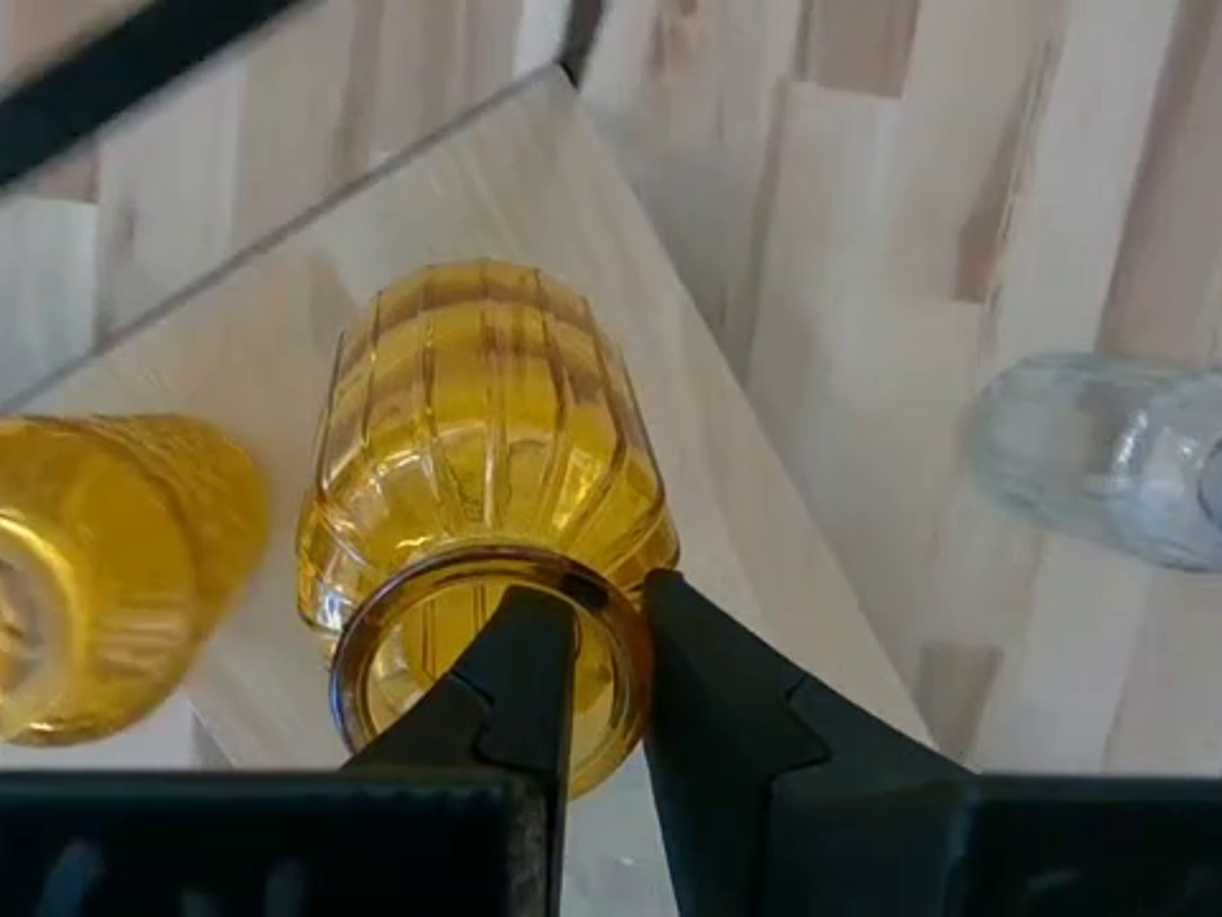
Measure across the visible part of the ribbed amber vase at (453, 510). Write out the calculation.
Actual size: about 5.0 cm
Endpoints: (313, 480), (676, 558)
Size in the image = sqrt((676 - 313)^2 + (558 - 480)^2) = 371 px
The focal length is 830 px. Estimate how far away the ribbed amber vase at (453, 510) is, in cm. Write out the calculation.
Depth = focal length * actual size / size in the image = 830 * 5.0 / 371 = 11.2 cm
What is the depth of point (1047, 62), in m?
0.28
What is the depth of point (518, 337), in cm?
12.6
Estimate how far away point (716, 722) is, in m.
0.07
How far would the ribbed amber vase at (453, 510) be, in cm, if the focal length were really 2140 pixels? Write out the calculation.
Depth = focal length * actual size / size in the image = 2140 * 5.0 / 371 = 28.8 cm
